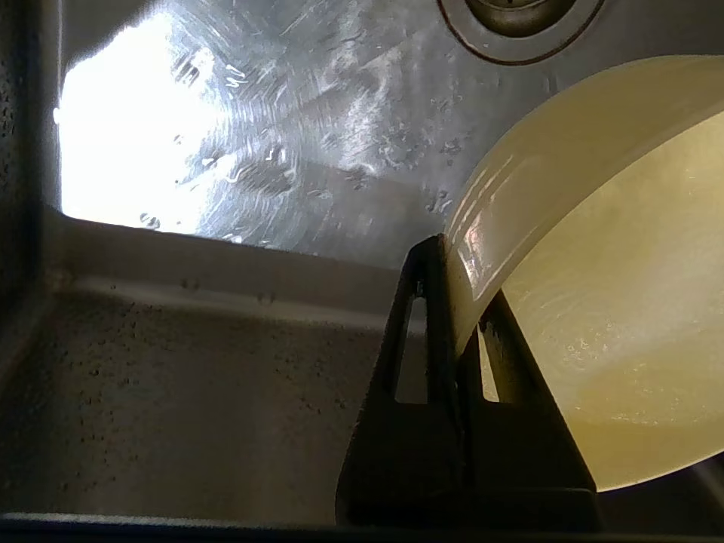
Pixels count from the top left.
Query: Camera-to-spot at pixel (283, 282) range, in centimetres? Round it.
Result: The image puts the spot at pixel (283, 282) at a depth of 37 centimeters.
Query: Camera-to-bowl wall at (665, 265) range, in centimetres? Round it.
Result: The image puts the bowl wall at (665, 265) at a depth of 16 centimeters.
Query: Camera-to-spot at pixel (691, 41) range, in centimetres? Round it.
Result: The image puts the spot at pixel (691, 41) at a depth of 34 centimeters.
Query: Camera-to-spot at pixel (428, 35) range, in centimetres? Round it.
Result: The image puts the spot at pixel (428, 35) at a depth of 31 centimeters.
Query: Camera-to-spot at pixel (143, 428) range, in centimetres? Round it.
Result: The image puts the spot at pixel (143, 428) at a depth of 27 centimeters.
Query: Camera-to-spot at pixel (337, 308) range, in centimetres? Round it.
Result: The image puts the spot at pixel (337, 308) at a depth of 39 centimeters.
